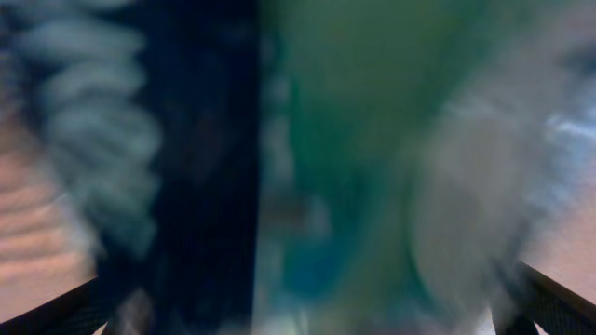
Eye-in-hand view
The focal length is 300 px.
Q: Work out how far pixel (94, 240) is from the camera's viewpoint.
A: Roughly 11.1 centimeters.
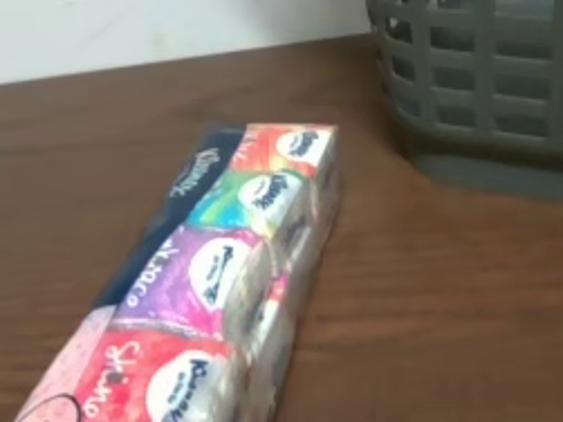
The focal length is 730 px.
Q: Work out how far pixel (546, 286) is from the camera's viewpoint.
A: Roughly 34.9 centimeters.
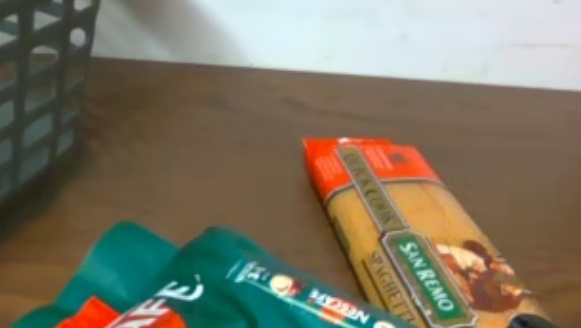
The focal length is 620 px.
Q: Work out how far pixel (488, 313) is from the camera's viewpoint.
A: Roughly 34.2 centimeters.
